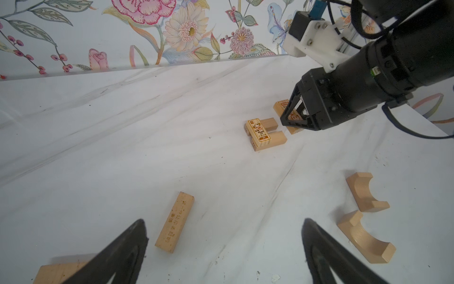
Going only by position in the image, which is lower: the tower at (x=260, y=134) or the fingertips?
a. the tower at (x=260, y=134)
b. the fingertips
b
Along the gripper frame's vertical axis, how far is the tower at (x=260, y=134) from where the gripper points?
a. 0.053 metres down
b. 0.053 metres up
a
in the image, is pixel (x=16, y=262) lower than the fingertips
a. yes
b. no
a
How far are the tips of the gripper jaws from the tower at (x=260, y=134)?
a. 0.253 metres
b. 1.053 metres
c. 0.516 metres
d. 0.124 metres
a
